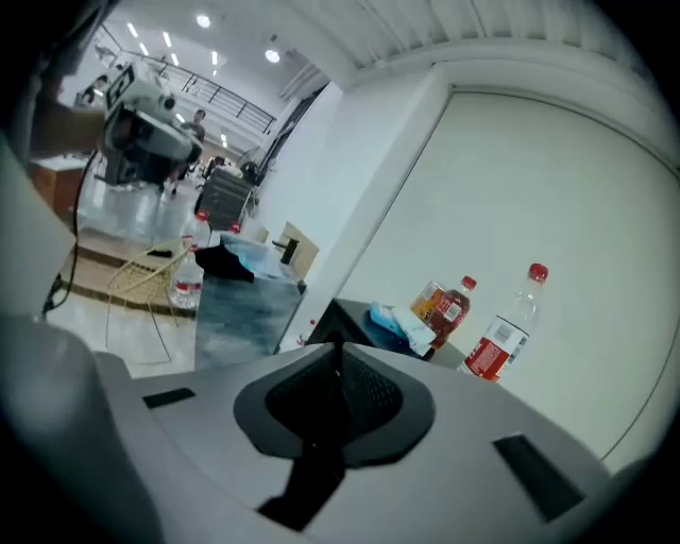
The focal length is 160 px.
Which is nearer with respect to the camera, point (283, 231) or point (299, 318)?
point (299, 318)

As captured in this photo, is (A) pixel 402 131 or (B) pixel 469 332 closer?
(B) pixel 469 332

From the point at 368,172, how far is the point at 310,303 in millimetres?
825

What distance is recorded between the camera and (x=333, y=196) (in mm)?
966

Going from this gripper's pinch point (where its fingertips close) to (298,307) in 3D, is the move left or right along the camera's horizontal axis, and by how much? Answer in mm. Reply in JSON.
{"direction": "left", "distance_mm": 247}

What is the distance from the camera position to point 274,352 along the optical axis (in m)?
0.995

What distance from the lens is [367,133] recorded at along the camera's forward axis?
0.878m

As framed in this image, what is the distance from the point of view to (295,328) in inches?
37.56

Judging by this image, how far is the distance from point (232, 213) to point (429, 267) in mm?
2063

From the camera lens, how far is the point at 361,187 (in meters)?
0.803

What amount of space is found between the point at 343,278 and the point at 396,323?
767mm

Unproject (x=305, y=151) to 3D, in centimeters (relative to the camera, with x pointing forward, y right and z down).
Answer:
(150.7, -38.4, -126.2)

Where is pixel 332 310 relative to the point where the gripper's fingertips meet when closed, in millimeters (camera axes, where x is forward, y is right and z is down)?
(164, -8, 21)

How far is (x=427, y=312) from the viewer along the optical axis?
33.7cm

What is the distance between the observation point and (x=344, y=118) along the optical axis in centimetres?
113.8

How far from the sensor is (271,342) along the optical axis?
36.75 inches

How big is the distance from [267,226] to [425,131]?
170.0cm

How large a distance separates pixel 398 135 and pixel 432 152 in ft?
0.817

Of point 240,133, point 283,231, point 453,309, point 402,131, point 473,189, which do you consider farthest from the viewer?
point 240,133

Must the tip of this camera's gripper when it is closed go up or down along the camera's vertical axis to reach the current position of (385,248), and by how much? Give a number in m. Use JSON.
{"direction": "up", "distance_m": 0.164}

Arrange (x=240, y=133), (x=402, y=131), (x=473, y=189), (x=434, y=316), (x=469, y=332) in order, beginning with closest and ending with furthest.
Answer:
(x=434, y=316), (x=469, y=332), (x=473, y=189), (x=402, y=131), (x=240, y=133)

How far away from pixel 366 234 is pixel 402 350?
0.786 metres

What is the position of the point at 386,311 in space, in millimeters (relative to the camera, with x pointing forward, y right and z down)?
(279, 81, 79)

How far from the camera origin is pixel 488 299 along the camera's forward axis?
0.492 meters

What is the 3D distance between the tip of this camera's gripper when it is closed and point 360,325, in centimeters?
13.8

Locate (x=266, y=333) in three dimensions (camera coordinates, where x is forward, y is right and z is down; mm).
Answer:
(867, -442, 387)

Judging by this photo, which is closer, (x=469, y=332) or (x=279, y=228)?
(x=469, y=332)
